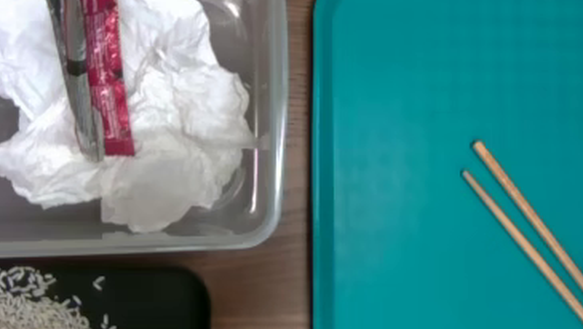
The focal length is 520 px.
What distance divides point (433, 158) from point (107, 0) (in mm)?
238

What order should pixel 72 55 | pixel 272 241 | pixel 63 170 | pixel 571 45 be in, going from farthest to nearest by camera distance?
pixel 571 45 → pixel 272 241 → pixel 63 170 → pixel 72 55

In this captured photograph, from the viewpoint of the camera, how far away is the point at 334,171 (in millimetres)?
373

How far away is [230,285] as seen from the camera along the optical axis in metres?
0.363

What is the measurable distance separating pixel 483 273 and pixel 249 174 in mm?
187

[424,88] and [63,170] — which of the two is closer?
[63,170]

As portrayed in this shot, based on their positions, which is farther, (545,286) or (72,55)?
(545,286)

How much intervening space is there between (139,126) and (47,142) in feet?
0.187

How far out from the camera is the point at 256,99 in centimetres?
36.7

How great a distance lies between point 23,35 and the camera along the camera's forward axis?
342 millimetres

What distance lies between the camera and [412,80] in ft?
1.254

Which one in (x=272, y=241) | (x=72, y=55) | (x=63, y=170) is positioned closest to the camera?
(x=72, y=55)

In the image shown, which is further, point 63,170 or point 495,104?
point 495,104

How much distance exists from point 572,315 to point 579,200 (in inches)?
3.50

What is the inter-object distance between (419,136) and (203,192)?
161 mm

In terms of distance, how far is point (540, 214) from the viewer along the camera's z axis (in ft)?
1.254

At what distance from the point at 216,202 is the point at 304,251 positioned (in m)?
0.076

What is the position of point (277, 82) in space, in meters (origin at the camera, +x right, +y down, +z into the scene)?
(-0.009, -0.057, 0.363)

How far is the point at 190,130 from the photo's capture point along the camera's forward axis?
13.20 inches

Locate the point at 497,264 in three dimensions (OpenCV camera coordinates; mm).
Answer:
(155, 75, 377)

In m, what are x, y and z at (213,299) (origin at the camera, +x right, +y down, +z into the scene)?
(-0.054, 0.094, 0.362)

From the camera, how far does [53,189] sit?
0.332 meters

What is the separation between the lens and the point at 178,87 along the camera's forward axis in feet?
1.082
